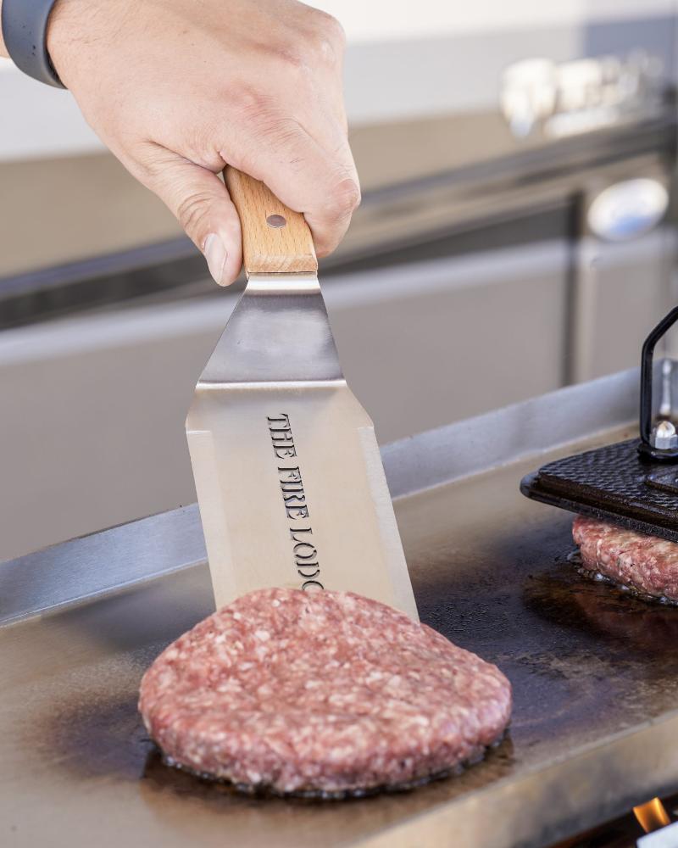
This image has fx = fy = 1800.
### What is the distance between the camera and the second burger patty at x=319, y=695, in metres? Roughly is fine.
0.65m or so.

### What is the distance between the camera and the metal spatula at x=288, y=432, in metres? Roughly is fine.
0.74m or so.

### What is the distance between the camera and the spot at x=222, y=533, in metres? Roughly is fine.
0.71m or so.

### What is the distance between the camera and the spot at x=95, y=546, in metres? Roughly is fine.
0.79m or so.

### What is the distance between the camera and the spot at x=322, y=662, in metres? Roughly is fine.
0.67m or so.

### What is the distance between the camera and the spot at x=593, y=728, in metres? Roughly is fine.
0.66m or so.

